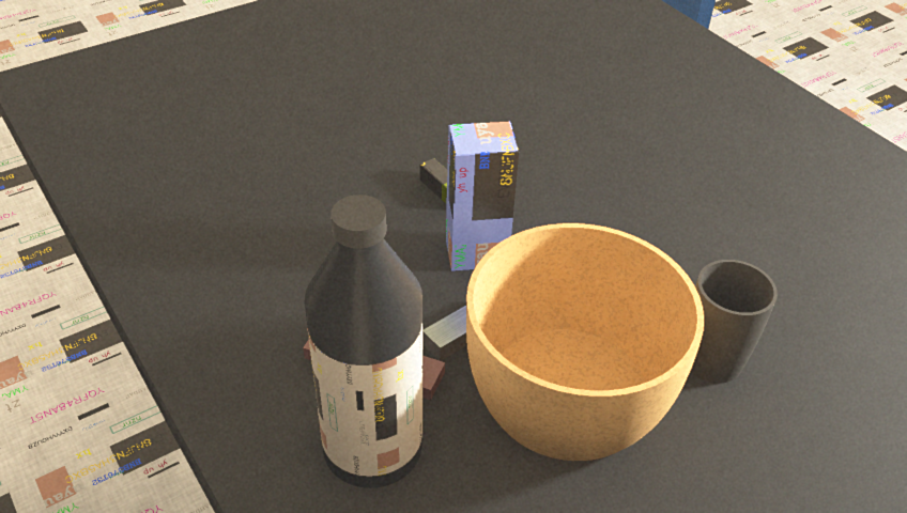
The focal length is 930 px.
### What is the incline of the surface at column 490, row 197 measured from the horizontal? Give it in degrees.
90

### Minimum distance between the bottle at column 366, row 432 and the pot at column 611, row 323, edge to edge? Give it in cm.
3.8

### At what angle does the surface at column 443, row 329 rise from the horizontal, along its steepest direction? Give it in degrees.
0

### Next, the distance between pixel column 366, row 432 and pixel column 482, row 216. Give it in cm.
22.9

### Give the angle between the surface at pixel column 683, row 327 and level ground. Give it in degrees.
87

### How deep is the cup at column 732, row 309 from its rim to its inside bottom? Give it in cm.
7.7

